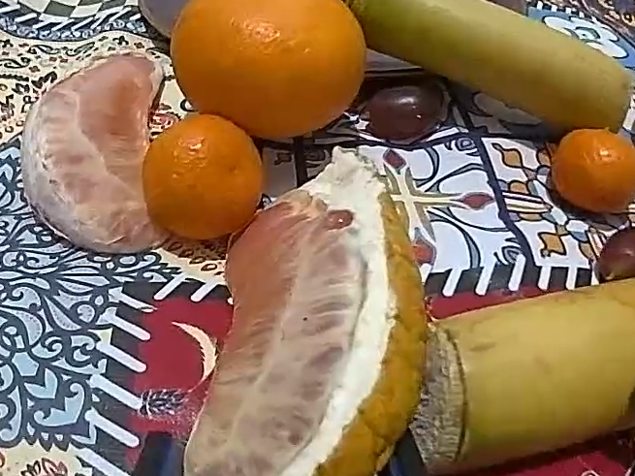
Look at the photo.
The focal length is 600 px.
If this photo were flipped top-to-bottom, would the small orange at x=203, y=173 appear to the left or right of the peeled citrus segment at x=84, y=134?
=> right
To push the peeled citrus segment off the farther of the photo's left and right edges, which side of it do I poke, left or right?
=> left
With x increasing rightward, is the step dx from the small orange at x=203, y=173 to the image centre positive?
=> yes
